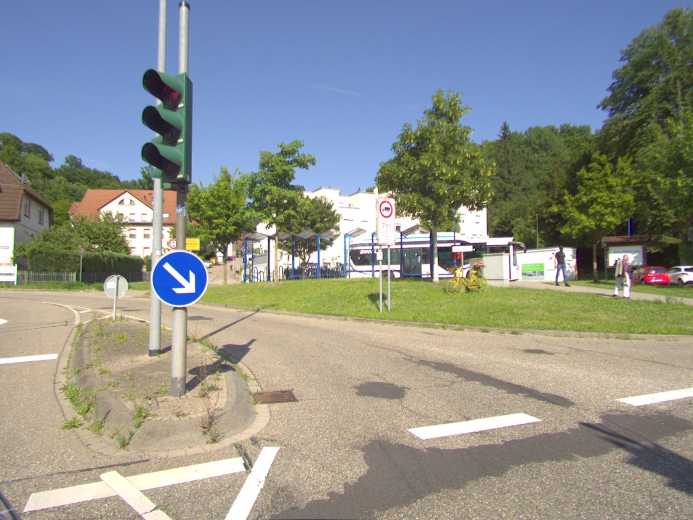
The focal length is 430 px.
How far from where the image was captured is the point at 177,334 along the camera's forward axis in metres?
9.85

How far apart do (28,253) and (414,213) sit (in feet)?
93.1

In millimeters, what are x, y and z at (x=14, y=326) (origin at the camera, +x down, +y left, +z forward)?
(1781, 9127, 11204)

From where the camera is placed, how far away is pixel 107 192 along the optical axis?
71.8m

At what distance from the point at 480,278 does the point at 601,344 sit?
7159 mm

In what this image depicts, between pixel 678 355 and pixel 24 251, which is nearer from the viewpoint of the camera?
pixel 678 355

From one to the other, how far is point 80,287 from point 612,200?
1293 inches

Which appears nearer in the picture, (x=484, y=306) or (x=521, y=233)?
(x=484, y=306)

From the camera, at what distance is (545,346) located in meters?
9.29

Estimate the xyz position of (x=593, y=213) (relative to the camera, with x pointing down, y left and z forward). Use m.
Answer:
(-2.37, -12.90, 23.73)

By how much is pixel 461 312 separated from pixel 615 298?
693cm

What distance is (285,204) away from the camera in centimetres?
2161

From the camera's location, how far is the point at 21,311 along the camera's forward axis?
49.0ft

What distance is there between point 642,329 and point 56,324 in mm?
15367

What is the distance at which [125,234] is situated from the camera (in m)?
67.2

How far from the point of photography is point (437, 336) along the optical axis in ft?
35.4

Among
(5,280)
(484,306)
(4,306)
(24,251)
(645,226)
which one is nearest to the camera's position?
(484,306)

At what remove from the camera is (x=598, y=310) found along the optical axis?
1336 cm

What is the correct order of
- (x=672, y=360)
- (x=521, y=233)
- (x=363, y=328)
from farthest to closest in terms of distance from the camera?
(x=521, y=233) > (x=363, y=328) > (x=672, y=360)

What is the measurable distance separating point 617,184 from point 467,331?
59.3 ft

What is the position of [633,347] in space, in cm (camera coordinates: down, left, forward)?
(173, -582, 932)

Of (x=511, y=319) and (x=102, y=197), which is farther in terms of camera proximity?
(x=102, y=197)

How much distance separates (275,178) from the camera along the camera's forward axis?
21.4 metres
